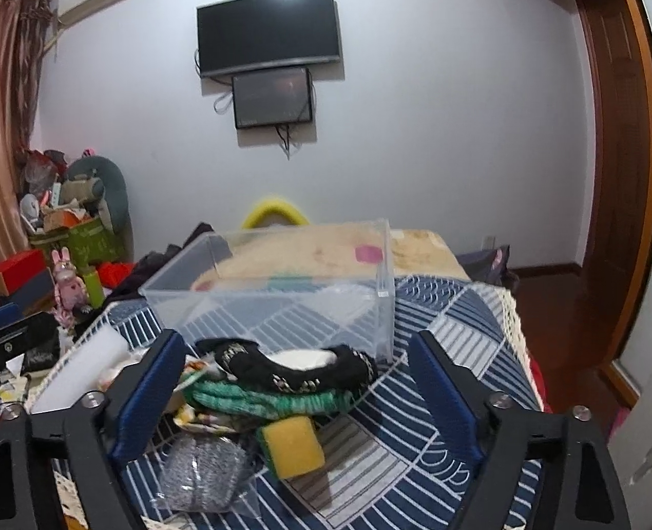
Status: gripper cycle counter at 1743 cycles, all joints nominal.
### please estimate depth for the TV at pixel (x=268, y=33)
123.2 cm.

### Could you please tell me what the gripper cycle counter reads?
1743 cycles

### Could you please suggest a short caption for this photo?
Robot gripper over a cluttered table

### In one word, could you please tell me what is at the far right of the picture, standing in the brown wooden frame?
Door

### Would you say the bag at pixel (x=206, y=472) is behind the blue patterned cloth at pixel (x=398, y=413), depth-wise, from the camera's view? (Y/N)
N.

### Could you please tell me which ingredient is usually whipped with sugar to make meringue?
Egg whites

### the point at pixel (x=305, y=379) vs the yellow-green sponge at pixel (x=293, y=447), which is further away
The point at pixel (x=305, y=379).

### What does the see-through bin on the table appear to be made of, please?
Clear plastic

